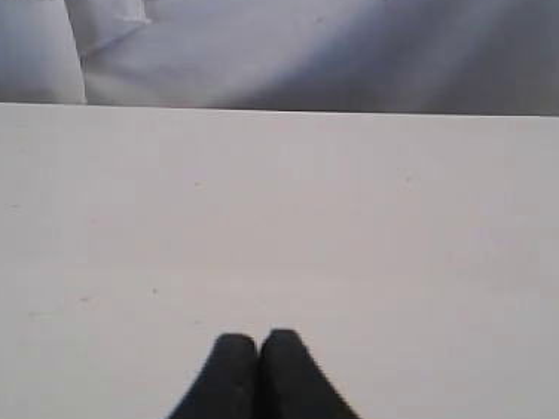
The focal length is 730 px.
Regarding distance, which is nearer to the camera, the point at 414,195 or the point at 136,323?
the point at 136,323

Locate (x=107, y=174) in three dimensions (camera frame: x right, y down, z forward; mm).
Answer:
(-135, -28, 571)

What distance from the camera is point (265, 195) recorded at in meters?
0.55

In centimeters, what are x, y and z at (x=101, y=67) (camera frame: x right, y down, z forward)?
(-22.6, -18.0, 92.6)

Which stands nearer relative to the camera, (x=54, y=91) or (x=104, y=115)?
(x=104, y=115)

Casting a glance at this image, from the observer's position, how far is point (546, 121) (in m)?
0.67

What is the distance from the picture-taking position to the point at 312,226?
51.2 centimetres

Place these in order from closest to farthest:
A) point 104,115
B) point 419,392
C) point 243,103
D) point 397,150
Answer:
point 419,392, point 397,150, point 104,115, point 243,103

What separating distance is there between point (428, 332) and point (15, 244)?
274 millimetres

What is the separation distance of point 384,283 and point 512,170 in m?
0.19

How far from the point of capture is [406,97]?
2.932ft

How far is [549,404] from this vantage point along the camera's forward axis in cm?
37.4

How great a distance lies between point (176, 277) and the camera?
0.46 m

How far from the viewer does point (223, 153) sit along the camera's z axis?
0.61m

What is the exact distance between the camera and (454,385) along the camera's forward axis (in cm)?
38.3

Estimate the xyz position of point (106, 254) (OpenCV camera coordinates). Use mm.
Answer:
(-114, 30, 478)

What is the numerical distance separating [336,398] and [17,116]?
2.078ft

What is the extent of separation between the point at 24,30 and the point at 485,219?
1.891 feet

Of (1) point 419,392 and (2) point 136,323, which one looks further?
(2) point 136,323

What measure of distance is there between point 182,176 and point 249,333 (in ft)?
0.64

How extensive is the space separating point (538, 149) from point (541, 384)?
0.28 m

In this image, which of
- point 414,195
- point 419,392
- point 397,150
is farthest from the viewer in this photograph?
point 397,150

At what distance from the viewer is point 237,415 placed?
88mm
